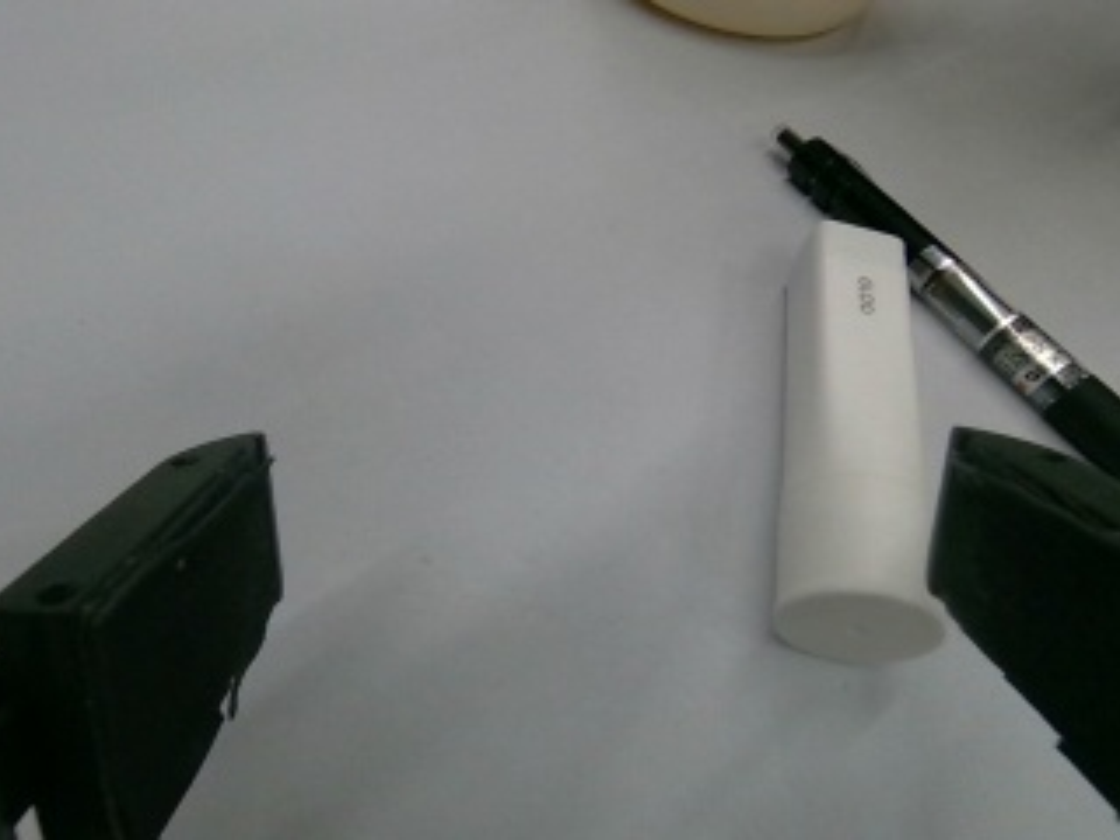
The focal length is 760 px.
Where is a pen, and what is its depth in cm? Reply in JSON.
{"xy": [1100, 425], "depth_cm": 15.4}
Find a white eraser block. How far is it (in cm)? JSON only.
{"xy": [855, 614], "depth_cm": 11.4}
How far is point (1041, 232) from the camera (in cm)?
20.2
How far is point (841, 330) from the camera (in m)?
0.143
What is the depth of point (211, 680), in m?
0.072
